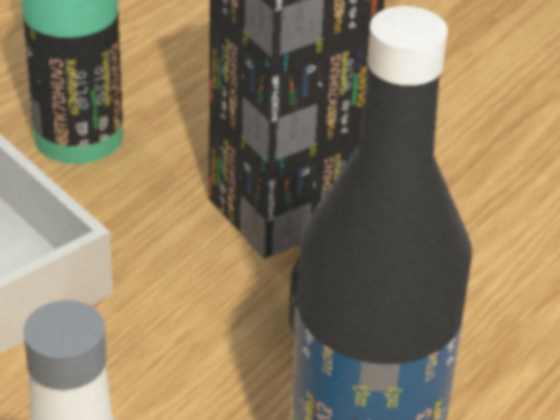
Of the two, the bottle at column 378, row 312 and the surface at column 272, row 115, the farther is the surface at column 272, row 115.
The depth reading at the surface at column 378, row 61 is 58.2 cm.
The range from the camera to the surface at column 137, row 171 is 98.4 cm.
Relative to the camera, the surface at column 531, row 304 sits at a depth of 90.1 cm.
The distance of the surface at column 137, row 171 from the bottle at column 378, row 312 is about 38.3 cm.
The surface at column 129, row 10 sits 113.0 cm from the camera.
